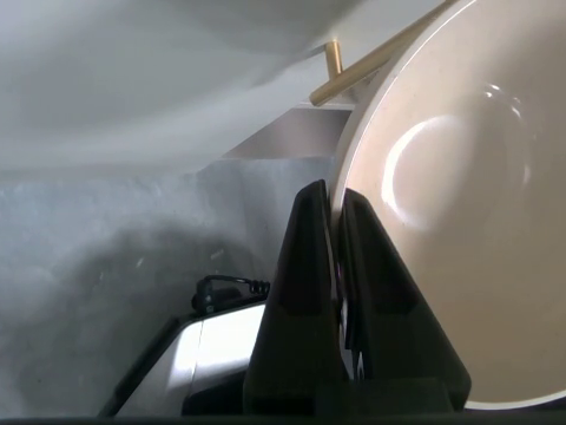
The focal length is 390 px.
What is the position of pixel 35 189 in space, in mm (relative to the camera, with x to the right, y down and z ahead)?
(-413, -38, 662)

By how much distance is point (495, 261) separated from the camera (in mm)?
196

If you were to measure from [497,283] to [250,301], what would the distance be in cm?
43.2

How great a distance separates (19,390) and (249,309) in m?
0.43

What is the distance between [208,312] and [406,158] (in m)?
0.45

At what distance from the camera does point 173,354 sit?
0.52m

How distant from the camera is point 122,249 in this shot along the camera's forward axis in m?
0.72

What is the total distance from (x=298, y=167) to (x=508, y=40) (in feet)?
2.47

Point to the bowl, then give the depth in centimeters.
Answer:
(505, 201), 19.5 centimeters

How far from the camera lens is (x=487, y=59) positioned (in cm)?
16.1

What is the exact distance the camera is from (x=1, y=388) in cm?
64.1

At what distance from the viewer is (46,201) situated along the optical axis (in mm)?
670

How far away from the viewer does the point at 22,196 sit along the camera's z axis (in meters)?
0.66

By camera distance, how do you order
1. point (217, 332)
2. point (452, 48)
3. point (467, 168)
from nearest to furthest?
1. point (452, 48)
2. point (467, 168)
3. point (217, 332)

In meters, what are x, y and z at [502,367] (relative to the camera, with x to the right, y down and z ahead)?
(0.102, 0.072, 0.171)

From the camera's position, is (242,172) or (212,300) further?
(242,172)

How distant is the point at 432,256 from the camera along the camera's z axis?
0.20 meters

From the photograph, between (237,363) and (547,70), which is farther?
(237,363)
